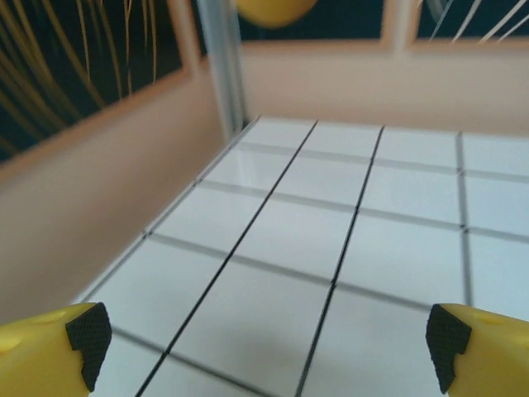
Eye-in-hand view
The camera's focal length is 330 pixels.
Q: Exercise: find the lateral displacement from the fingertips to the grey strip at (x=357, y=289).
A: 0.075 m right, approximately.
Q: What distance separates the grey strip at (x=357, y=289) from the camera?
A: Maybe 0.266 m.
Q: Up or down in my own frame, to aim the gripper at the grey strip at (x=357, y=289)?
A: You'd move down.
